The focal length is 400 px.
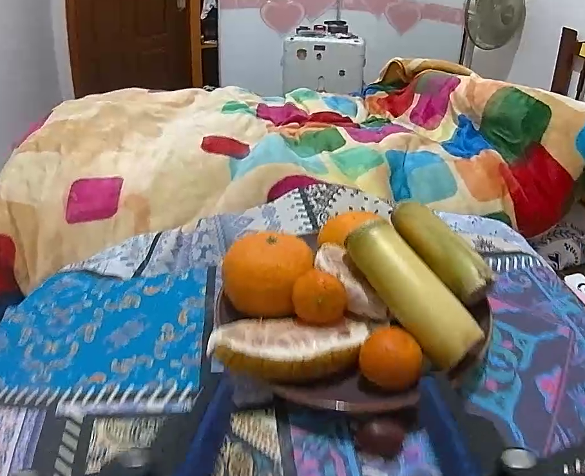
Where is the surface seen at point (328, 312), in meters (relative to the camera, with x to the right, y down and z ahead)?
(0.022, 0.045, 0.235)

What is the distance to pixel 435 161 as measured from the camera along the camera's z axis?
63.9 centimetres

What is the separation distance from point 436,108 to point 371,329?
30.45 inches

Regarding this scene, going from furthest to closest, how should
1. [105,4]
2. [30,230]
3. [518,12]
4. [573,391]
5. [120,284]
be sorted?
[105,4] > [518,12] > [30,230] > [120,284] > [573,391]

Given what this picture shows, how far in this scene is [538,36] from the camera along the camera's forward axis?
1.45 metres

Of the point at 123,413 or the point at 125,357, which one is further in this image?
the point at 125,357

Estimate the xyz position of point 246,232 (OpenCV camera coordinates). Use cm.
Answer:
(-5.7, -0.7, 48.6)

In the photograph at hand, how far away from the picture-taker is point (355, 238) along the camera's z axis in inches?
10.19

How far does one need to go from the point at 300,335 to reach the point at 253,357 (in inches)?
1.34

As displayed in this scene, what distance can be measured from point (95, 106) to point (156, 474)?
0.81 metres

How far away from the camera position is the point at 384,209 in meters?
0.49

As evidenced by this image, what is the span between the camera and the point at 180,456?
7.6 centimetres

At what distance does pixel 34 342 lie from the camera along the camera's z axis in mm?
266

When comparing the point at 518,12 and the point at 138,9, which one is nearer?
the point at 518,12

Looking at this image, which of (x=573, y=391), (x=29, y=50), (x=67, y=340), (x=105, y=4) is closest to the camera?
(x=573, y=391)

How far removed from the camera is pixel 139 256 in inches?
18.37

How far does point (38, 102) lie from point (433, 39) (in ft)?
7.70

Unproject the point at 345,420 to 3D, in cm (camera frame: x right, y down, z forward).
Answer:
(3.0, 10.5, 21.1)

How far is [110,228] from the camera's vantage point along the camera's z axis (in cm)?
50.7

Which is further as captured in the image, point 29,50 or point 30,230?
point 29,50

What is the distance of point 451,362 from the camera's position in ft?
0.66

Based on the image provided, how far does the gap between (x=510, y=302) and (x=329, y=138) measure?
50.4 centimetres

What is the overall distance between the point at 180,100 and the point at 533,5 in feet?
5.62
